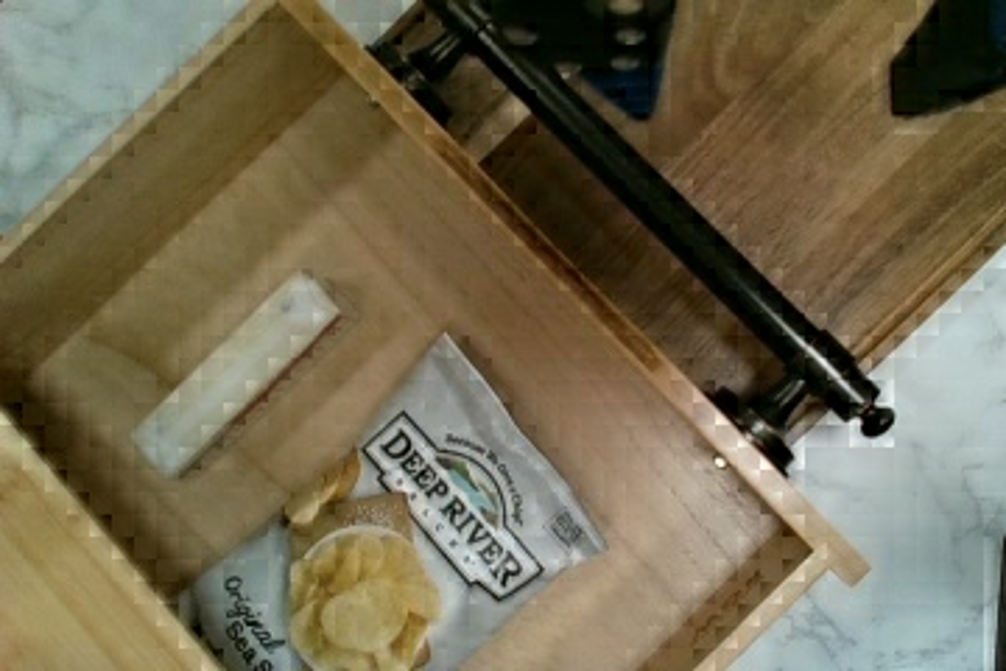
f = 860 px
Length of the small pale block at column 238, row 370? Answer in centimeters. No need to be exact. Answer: 12 cm.
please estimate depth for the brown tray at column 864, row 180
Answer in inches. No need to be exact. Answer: About 18 in.
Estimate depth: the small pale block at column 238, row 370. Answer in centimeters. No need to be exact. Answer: About 42 cm.
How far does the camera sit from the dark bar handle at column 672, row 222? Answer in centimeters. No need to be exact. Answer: I'd say 38 cm.
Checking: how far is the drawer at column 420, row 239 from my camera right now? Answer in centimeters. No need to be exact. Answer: Estimated at 45 cm.
